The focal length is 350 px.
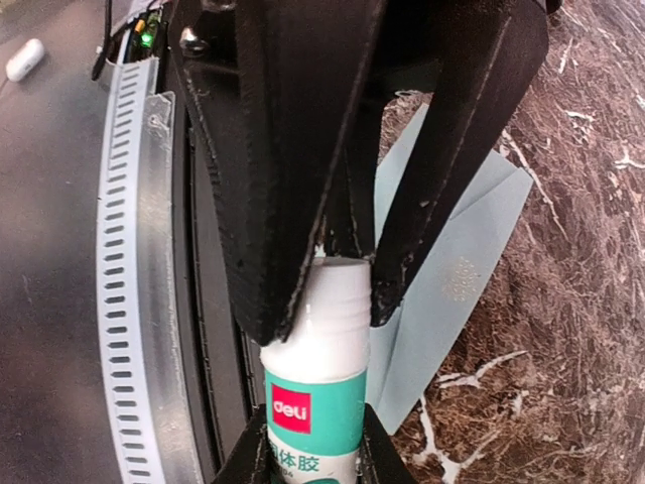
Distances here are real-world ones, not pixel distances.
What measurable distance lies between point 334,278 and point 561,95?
0.346 m

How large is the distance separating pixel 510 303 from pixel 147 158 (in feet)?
0.970

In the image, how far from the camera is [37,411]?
0.202 meters

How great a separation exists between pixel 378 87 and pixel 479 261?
178 millimetres

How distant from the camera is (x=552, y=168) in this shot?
0.240 meters

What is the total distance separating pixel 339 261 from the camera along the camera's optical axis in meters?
0.068

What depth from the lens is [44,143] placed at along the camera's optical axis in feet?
0.854

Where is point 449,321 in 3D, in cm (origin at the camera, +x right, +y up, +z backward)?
(9.1, -5.2, -21.3)

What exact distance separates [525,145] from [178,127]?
28.7cm

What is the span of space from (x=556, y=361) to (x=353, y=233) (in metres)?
0.230

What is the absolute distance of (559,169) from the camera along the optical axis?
0.786ft

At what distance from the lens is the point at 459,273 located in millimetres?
220

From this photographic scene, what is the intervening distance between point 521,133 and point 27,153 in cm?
46.7

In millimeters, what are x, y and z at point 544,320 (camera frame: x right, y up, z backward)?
(171, -57, -212)

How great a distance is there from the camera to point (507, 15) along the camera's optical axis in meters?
0.045

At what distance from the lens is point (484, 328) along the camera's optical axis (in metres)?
0.214

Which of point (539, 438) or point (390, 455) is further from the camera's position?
point (539, 438)

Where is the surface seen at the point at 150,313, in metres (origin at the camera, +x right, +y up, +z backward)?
(-0.114, -0.049, -0.221)

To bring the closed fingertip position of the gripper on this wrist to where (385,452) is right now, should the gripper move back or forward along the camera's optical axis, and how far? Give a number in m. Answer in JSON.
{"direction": "back", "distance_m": 0.027}

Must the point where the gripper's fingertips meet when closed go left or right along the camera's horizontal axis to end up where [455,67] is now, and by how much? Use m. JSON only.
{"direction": "right", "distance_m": 0.026}

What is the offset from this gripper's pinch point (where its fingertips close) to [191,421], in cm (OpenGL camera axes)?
(-8.2, -6.9, -10.9)

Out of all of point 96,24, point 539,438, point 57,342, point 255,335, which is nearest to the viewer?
point 255,335

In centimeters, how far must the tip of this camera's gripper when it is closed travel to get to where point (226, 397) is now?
13.8

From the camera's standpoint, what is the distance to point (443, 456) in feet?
0.635

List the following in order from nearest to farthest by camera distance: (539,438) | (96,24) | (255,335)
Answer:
(255,335) → (539,438) → (96,24)

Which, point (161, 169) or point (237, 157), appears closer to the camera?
point (237, 157)

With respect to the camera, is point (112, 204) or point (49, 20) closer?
point (112, 204)
